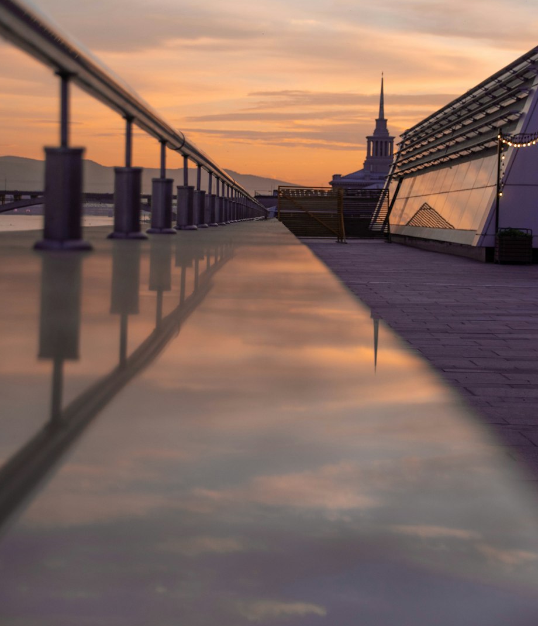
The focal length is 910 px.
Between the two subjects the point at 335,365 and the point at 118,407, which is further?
the point at 335,365

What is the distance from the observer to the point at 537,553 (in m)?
1.67

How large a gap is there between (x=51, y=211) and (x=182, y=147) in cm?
1170

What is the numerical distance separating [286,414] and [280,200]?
47.6 m

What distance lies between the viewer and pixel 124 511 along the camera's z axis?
1726mm

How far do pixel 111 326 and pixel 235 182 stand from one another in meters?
39.0

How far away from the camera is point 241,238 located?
1838 centimetres

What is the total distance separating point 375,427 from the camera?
8.58 ft

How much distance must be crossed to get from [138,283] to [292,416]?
4.14 m

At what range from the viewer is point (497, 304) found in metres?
11.3

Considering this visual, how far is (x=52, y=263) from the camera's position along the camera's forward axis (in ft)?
26.6

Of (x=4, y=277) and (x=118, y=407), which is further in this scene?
(x=4, y=277)

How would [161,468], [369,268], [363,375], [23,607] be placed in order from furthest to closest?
[369,268]
[363,375]
[161,468]
[23,607]

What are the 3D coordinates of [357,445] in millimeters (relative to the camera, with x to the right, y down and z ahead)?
(232, 348, 2380)

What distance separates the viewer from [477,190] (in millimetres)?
26795

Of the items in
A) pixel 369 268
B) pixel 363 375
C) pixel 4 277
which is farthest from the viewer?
pixel 369 268

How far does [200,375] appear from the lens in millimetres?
3231

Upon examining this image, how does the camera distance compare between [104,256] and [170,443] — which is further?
[104,256]

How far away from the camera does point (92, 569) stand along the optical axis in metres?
1.45

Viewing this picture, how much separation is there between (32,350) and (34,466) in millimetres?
1607

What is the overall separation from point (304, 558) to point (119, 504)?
0.41 m

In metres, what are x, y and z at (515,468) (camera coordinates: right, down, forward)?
(0.74, 0.47, 2.72)

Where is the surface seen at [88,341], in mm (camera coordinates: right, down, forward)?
(-761, 118, 3825)
